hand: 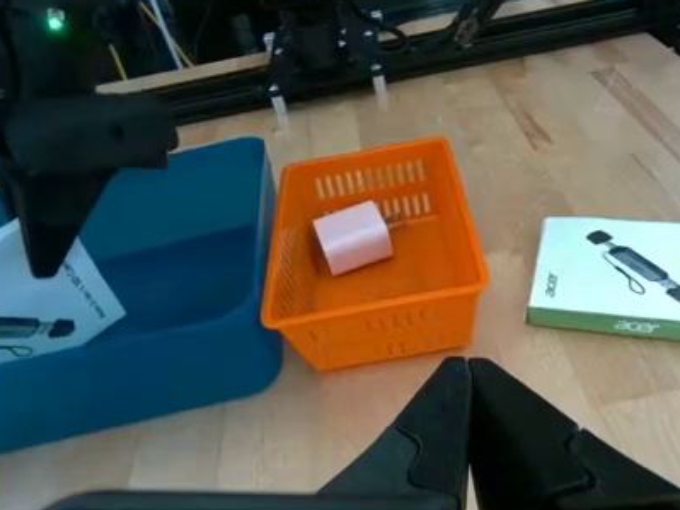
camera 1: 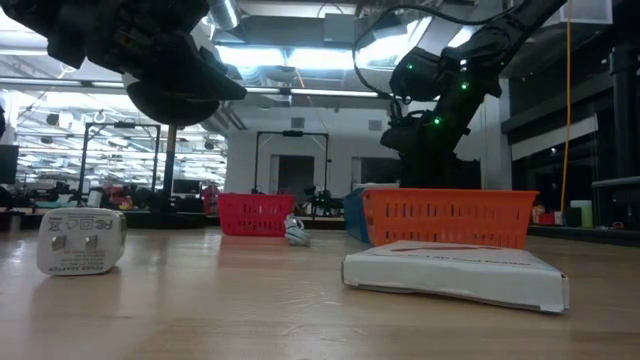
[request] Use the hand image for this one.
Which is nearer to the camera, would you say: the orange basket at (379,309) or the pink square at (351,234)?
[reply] the orange basket
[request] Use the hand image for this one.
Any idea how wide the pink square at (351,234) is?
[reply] 46 mm
